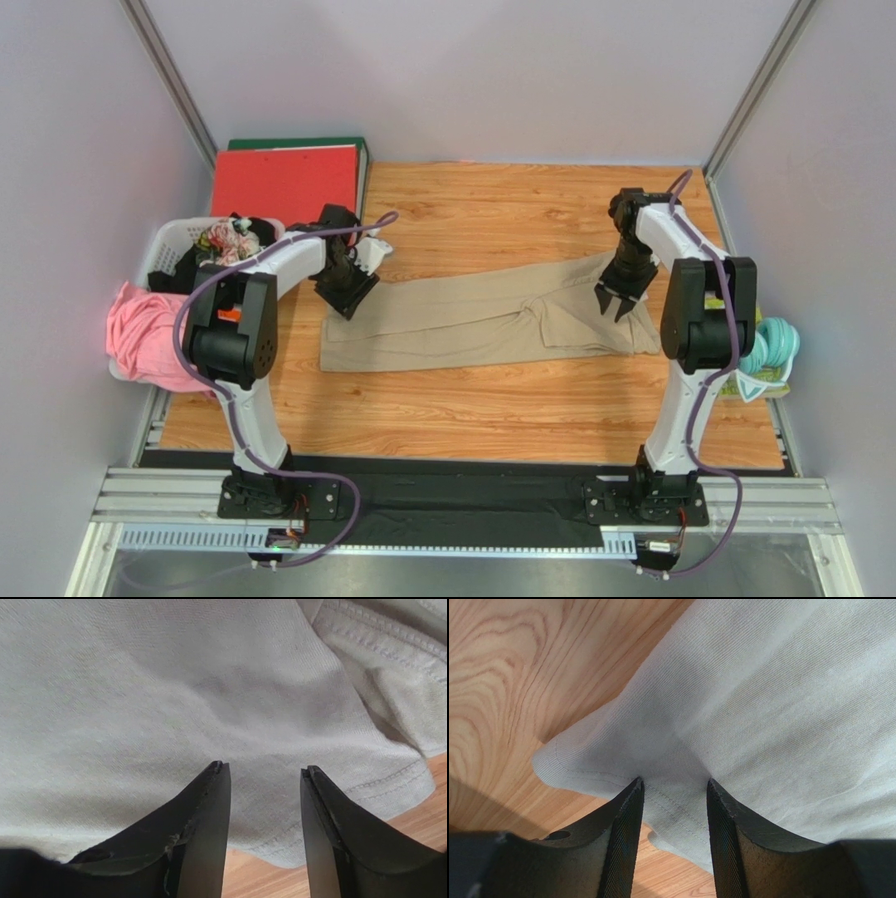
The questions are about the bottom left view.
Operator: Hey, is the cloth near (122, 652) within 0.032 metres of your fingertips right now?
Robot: no
